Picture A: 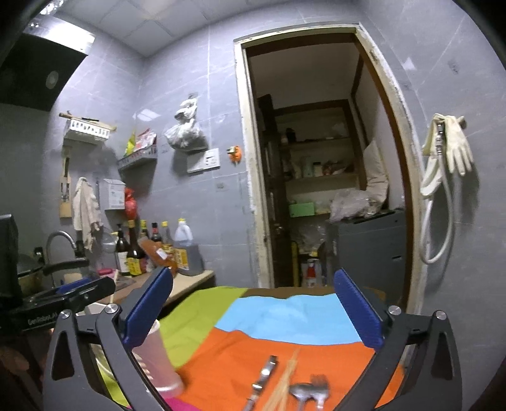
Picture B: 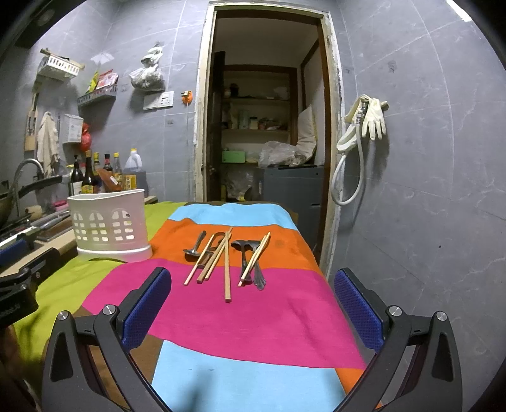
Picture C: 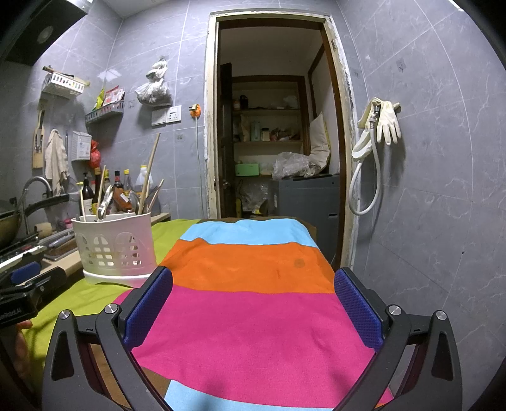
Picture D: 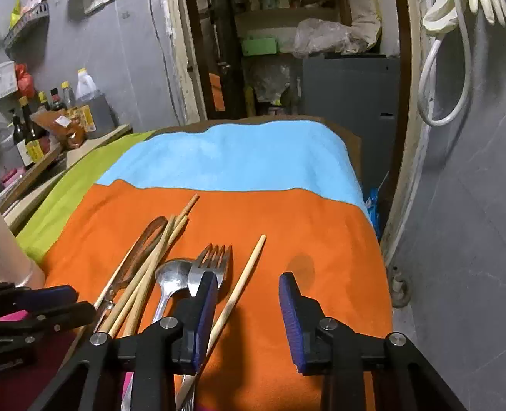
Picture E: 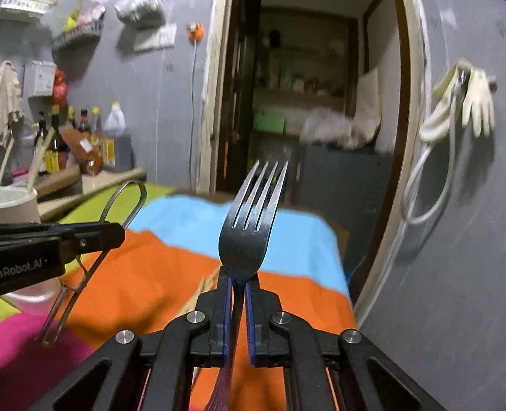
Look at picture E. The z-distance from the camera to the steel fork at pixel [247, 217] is 110 mm.
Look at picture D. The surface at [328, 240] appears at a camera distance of 177 mm.
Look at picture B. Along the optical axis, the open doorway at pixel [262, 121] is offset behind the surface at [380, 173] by 1341 mm.
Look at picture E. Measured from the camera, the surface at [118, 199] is 435 mm away.
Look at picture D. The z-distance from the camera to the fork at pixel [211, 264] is 167 mm.
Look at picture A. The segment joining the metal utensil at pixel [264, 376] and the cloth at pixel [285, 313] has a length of 190 mm.
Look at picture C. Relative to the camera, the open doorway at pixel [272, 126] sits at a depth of 2085 mm.
